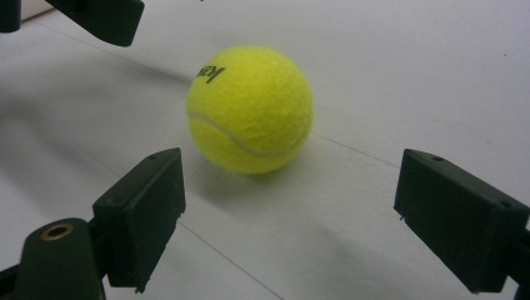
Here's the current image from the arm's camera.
**Planning a pinch grasp on the ball: how wide is it?**
6.1 centimeters

